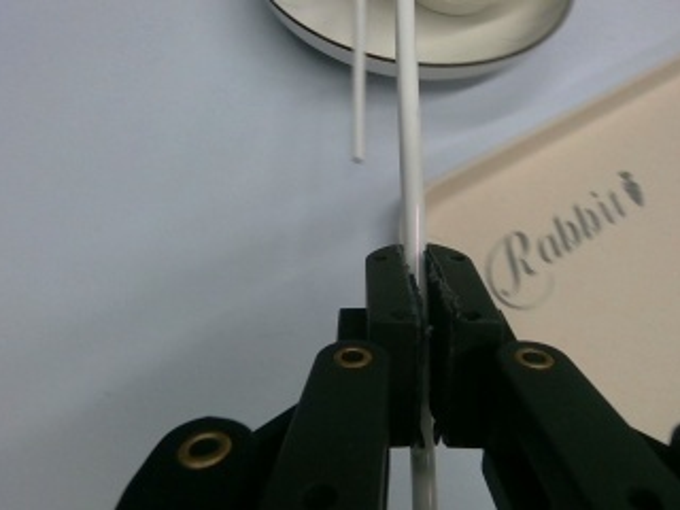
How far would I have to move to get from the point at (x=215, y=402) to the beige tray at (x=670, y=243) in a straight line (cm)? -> 21.6 centimeters.
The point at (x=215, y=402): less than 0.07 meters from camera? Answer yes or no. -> No.
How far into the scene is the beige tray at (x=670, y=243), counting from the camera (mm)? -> 208 millimeters.
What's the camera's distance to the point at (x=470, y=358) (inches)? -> 2.8 inches.
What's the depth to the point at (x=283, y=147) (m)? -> 0.229 meters.
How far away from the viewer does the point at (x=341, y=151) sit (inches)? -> 9.0 inches.
